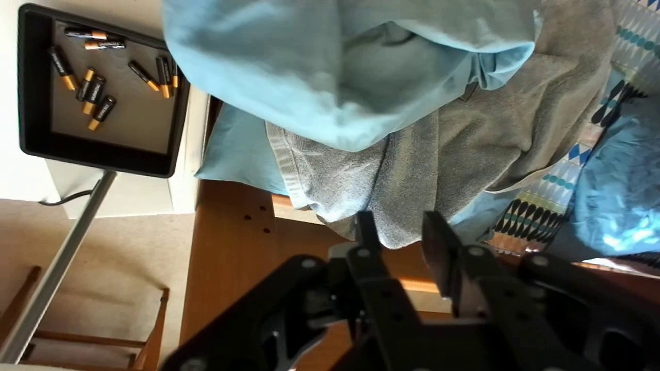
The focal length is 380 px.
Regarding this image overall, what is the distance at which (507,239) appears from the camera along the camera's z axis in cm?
95.5

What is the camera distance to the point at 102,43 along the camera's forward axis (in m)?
0.461

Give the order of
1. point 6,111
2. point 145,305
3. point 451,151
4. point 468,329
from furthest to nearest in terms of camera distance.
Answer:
point 145,305
point 451,151
point 6,111
point 468,329

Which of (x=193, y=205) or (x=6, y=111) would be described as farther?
(x=193, y=205)

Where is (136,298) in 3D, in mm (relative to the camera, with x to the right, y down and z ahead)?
(-889, 500, 1717)

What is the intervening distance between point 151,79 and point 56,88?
4.43 inches

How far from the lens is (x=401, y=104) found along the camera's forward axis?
0.463 metres

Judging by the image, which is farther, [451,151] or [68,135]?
[451,151]

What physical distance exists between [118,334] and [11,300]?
0.457 m

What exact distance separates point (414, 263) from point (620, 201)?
51.6 centimetres

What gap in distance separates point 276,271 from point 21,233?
1.746m

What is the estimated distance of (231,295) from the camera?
1.723ft

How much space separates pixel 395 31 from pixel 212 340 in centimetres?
43.5

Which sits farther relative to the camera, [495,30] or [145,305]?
[145,305]

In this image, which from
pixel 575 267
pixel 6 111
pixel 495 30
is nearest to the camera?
pixel 575 267

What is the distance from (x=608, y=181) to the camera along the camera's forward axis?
0.845 meters

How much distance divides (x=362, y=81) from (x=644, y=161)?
72.9 cm

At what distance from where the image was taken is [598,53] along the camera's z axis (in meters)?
0.644

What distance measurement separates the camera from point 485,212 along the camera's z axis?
0.783m

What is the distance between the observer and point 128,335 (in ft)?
5.998

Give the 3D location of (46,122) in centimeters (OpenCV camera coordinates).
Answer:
(-36.7, -8.4, 48.5)

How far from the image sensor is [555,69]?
0.623m

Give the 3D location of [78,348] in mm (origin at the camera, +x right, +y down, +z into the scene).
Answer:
(-1084, 680, 1610)
